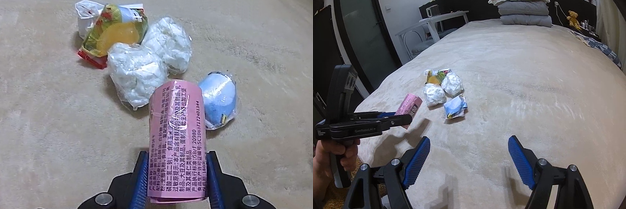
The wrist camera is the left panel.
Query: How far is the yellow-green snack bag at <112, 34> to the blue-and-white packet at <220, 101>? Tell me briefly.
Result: About 5 inches.
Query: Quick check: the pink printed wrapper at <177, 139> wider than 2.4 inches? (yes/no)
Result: No
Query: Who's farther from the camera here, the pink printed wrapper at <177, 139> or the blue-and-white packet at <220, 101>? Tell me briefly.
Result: The blue-and-white packet.
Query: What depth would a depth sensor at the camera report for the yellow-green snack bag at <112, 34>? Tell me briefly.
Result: Approximately 7 inches.
